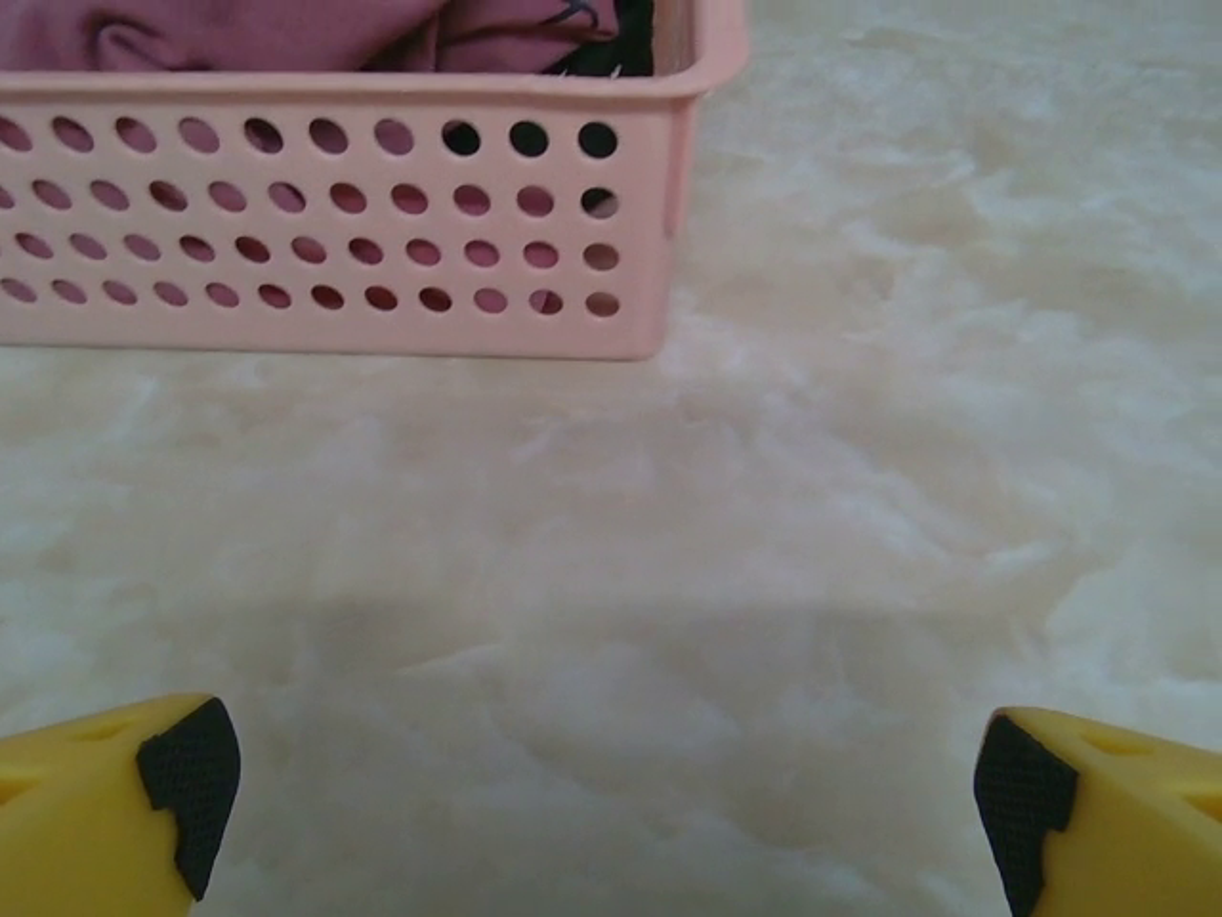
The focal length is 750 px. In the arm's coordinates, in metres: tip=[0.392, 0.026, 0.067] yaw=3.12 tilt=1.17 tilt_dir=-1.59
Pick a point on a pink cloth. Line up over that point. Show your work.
Pink cloth: at (270, 37)
Going straight down, the gripper lands at: (603, 853)
Error right in the picture ≈ -0.077 m
Error up in the picture ≈ 0.146 m
Picture right, in the arm's axes = (cos(yaw), sin(yaw)) = (cos(3.12), sin(3.12)) = (-1.000, 0.022)
Picture up, in the arm's axes = (-sin(yaw), cos(yaw)) = (-0.022, -1.000)
Move = error right × picture right + error up × picture up = -0.077 × (-1.000, 0.022) + 0.146 × (-0.022, -1.000) = (0.074, -0.148) m
Target = tip + move = (0.392, 0.026) + (0.074, -0.148) = (0.466, -0.122) m
Length of the move = √(0.074² + (-0.148)²) = 0.165 m
Lined up before the move (within 0.02 m)? 0.165 ≥ 0.02, so no
